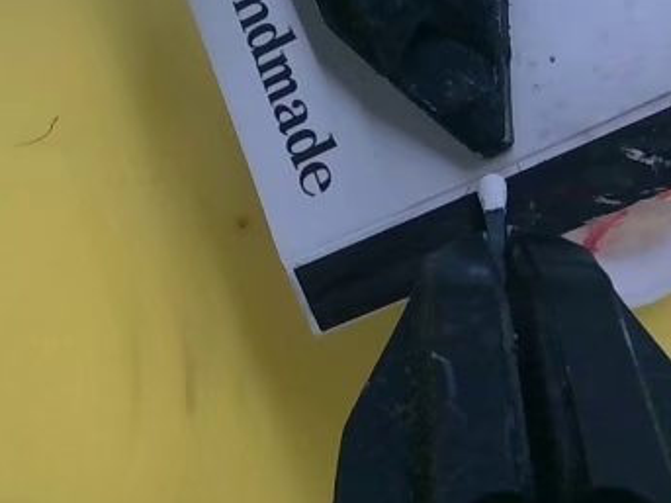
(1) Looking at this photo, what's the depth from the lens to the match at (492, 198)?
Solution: It's roughly 4.3 inches from the lens.
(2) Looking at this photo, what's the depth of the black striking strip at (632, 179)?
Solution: It's roughly 4.2 inches from the lens.
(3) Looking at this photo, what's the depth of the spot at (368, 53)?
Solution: It's roughly 4.4 inches from the lens.
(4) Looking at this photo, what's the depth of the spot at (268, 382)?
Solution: It's roughly 7.3 inches from the lens.
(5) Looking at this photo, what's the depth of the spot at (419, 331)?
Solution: It's roughly 3.0 inches from the lens.
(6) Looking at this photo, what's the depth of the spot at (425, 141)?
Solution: It's roughly 4.6 inches from the lens.
